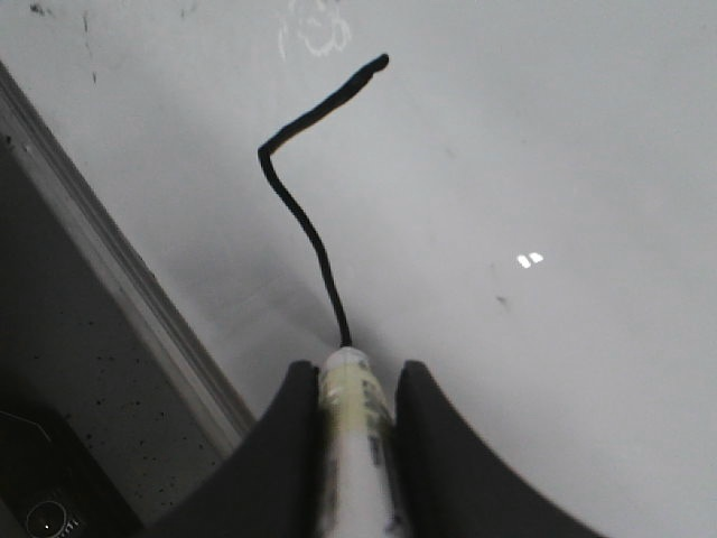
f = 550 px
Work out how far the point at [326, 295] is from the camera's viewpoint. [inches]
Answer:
Approx. 7.4 in.
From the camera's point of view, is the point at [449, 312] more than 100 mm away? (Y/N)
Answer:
Y.
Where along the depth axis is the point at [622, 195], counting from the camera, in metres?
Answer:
Approx. 0.156 m.
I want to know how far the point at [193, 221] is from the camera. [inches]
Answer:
Approx. 7.9 in.
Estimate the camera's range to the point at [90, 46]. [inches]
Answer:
Approx. 8.1 in.
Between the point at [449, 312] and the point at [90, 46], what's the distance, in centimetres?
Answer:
Approx. 16.4 cm.
